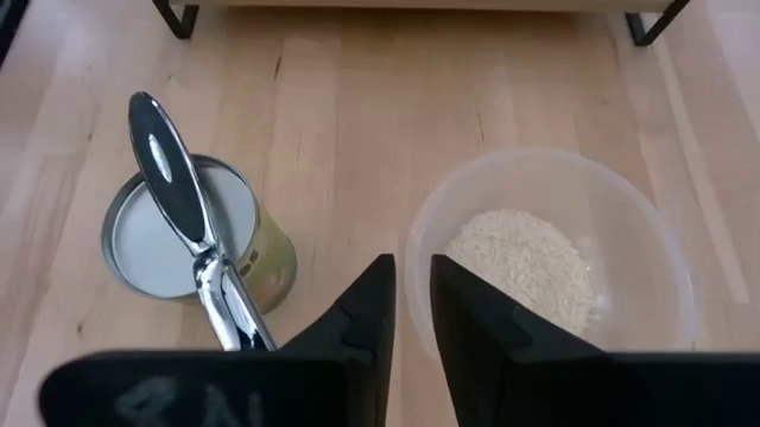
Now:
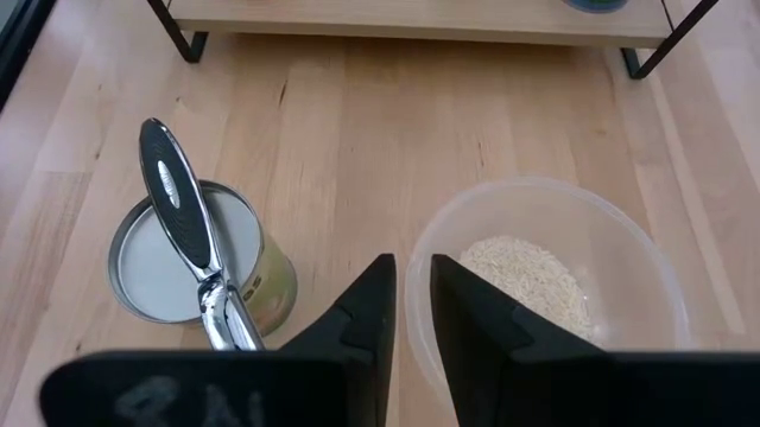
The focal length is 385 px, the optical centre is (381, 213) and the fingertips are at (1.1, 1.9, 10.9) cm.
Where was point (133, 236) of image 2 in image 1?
[127, 212]
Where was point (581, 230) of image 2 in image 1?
[584, 200]
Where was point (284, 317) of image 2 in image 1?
[284, 294]
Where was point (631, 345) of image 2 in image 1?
[633, 325]
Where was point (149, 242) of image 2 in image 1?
[143, 218]
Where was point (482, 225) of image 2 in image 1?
[484, 197]
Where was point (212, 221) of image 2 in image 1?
[206, 195]
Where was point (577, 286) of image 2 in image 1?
[580, 257]
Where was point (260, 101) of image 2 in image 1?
[254, 76]
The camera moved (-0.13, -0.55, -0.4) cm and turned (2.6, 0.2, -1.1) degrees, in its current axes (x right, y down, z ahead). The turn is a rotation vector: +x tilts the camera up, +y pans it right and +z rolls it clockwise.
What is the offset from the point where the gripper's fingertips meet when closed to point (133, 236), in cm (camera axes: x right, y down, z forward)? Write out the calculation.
Same point in image 1: (127, 212)
Lens distortion: small, but the parallax is too slight for a reliable depth
Estimated depth ~ 16.6 cm
Right of the camera = (x - centre x) * depth / focal length = (133 - 381) * 16.6 / 385 = -10.7 cm
Down from the camera = (y - centre y) * depth / focal length = (236 - 213) * 16.6 / 385 = 1.0 cm
From the fingertips = (right, down, depth) - fingertips = (-10.7, 1.0, 16.6) - (1.1, 1.9, 10.9) = (-11.8, -0.9, 5.7) cm
Between the fingers? no
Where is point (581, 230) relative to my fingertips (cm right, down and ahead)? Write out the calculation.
Same point in image 1: (584, 200)
Lens distortion: small
With the camera's turn undone = (584, 200) rotated by (-2.6, -0.2, 1.1) degrees = (582, 221)
Shift in y = 221 - 230 = -9 px, too small to triangulate
Estimated depth ~ 25.0 cm
Right of the camera = (x - centre x) * depth / focal length = (581 - 381) * 25.0 / 385 = 13.0 cm
Down from the camera = (y - centre y) * depth / focal length = (230 - 213) * 25.0 / 385 = 1.1 cm
From the fingertips = (right, down, depth) - fingertips = (13.0, 1.1, 25.0) - (1.1, 1.9, 10.9) = (11.9, -0.8, 14.1) cm
Between the fingers? no
